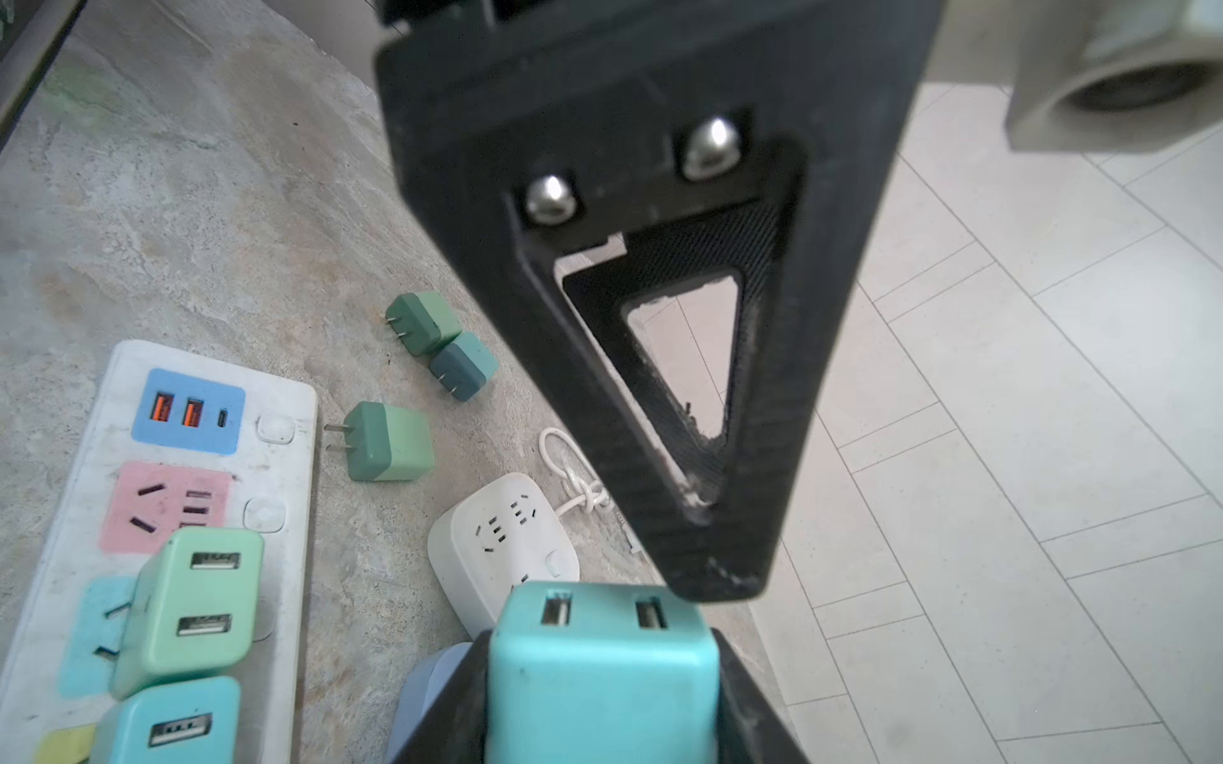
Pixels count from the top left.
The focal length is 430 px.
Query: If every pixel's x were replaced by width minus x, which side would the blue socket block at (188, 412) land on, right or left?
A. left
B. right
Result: B.
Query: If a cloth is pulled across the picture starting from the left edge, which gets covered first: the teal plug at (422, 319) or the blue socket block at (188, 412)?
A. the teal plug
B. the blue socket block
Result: B.
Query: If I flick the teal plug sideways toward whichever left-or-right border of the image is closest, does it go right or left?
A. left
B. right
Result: A.
